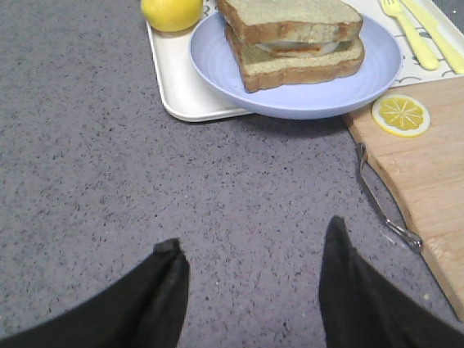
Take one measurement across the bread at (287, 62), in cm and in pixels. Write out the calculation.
True size: about 13.0 cm
Opposite edges: (236, 58), (358, 69)
Size in pixels = sqrt((358 - 236)^2 + (69 - 58)^2) = 122 px
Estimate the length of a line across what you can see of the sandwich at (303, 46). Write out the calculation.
True size: about 14.5 cm
Opposite edges: (230, 46), (362, 46)
Size in pixels = 362 - 230 = 132 px
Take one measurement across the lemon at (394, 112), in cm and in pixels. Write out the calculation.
True size: about 5.8 cm
Opposite edges: (372, 105), (429, 124)
Size in pixels = sqrt((429 - 372)^2 + (124 - 105)^2) = 60 px
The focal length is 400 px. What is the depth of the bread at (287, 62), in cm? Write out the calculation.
Depth = focal length * true size / size in pixels = 400 * 13.0 / 122 = 42.6 cm
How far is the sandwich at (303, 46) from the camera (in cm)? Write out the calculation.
Depth = focal length * true size / size in pixels = 400 * 14.5 / 132 = 43.9 cm
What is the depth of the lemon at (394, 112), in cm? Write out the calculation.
Depth = focal length * true size / size in pixels = 400 * 5.8 / 60 = 38.7 cm
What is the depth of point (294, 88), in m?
0.419
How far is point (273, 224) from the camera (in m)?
0.342
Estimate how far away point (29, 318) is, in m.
0.288
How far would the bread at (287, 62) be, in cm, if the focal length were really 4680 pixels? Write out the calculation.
Depth = focal length * true size / size in pixels = 4680 * 13.0 / 122 = 498.7 cm
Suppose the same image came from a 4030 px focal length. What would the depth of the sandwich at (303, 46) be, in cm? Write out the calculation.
Depth = focal length * true size / size in pixels = 4030 * 14.5 / 132 = 442.7 cm
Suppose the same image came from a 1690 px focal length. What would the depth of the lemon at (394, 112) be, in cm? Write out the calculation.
Depth = focal length * true size / size in pixels = 1690 * 5.8 / 60 = 163.4 cm
